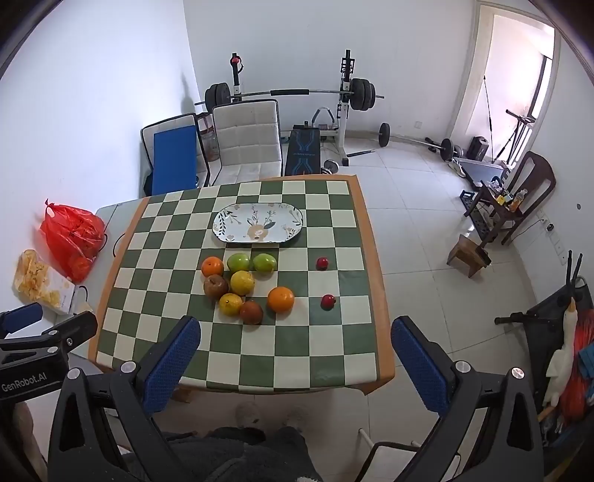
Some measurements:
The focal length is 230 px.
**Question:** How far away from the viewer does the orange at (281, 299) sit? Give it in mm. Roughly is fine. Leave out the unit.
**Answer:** 524

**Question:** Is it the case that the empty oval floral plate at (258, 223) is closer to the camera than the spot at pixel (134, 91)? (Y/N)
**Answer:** Y

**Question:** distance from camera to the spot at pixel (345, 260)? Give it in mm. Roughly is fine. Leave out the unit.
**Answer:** 625

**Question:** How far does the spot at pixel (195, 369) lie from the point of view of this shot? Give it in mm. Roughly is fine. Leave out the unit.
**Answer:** 462

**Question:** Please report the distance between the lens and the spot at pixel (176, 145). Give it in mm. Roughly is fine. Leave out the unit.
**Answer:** 1128

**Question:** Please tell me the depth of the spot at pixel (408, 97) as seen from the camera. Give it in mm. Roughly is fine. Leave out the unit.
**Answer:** 1920

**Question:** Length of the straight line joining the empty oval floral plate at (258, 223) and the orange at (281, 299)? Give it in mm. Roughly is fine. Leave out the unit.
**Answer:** 276

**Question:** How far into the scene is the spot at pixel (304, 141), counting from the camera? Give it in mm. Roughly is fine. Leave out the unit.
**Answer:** 1953

